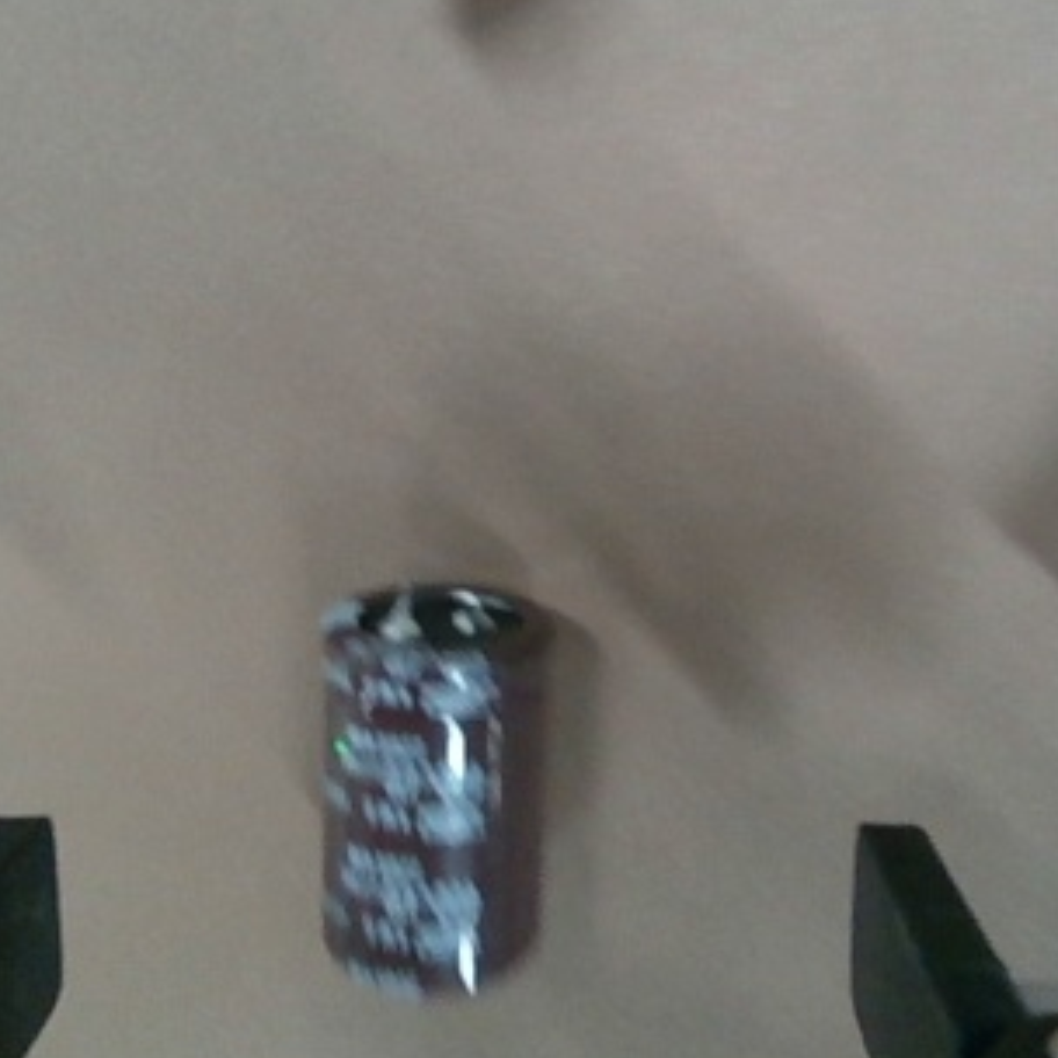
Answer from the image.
the electrolytic capacitor actual length	5.2 cm.
the electrolytic capacitor - width	2.7 cm.
distance camera to the electrolytic capacitor	16.5 cm.
